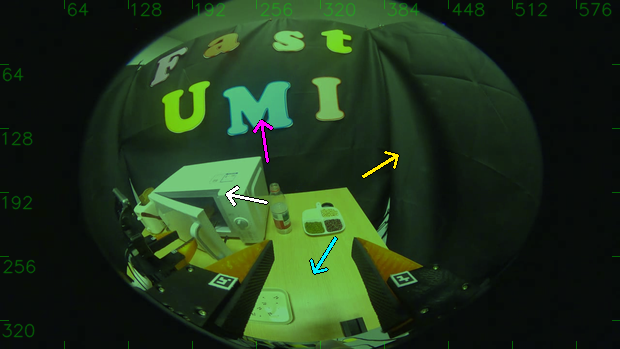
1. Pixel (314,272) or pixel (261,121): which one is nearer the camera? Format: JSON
{"answer": "pixel (314,272)"}
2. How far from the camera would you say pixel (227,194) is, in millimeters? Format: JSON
{"answer_mm": 373}
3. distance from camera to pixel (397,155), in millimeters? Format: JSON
{"answer_mm": 739}
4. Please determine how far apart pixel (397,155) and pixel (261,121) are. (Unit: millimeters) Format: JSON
{"answer_mm": 753}
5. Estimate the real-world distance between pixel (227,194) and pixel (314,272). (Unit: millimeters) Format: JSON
{"answer_mm": 360}
